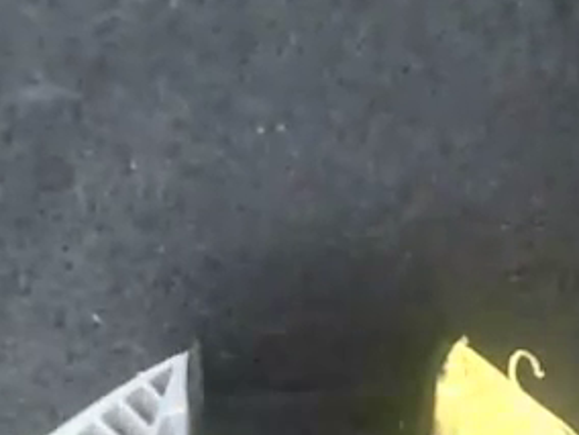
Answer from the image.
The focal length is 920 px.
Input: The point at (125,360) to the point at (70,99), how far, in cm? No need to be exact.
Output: 3 centimetres.
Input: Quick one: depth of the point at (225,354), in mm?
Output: 121 millimetres.
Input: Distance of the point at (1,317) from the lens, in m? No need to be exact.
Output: 0.12 metres.
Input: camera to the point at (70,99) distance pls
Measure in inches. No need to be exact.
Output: 4 inches.
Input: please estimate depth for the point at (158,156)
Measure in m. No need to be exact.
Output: 0.11 metres.
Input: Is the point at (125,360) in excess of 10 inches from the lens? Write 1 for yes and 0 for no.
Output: 0
